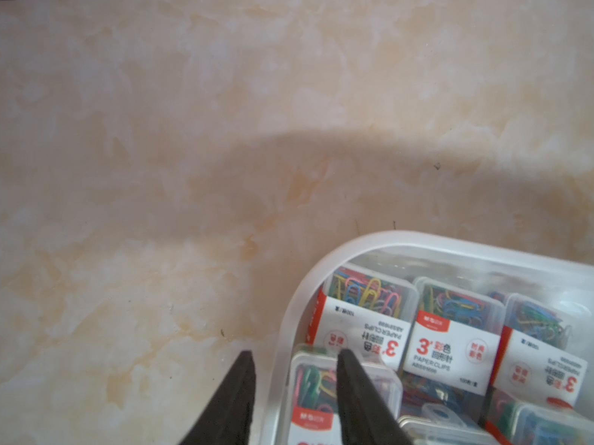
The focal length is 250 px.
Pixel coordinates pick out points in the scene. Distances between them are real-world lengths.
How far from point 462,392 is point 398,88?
175mm

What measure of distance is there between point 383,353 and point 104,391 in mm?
167

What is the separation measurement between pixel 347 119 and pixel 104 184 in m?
0.16

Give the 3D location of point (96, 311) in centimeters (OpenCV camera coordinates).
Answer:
(-12.3, 5.1, 15.4)

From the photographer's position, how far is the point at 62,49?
0.509 ft

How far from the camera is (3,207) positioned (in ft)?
0.49

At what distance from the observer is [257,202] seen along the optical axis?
0.16m

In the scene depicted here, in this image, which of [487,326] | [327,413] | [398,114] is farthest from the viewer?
[398,114]

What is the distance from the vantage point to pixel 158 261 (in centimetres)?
15.7

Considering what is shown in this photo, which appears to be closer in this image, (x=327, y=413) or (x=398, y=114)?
(x=327, y=413)

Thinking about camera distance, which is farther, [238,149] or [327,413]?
[238,149]

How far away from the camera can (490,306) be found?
149 mm

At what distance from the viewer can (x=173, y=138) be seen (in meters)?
0.16

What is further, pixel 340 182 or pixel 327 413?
pixel 340 182

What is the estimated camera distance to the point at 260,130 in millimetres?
163

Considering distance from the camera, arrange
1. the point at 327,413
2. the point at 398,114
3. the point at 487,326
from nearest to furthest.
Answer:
the point at 327,413 < the point at 487,326 < the point at 398,114

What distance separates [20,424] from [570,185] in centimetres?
38.3

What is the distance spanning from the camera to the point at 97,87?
15.6 centimetres

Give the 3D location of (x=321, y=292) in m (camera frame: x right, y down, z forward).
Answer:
(0.013, 0.034, 0.133)

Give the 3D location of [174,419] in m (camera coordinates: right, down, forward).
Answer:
(-0.076, 0.114, 0.157)

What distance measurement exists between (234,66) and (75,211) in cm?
13.1

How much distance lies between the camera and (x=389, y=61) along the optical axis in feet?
0.56

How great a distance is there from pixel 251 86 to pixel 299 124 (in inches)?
1.53
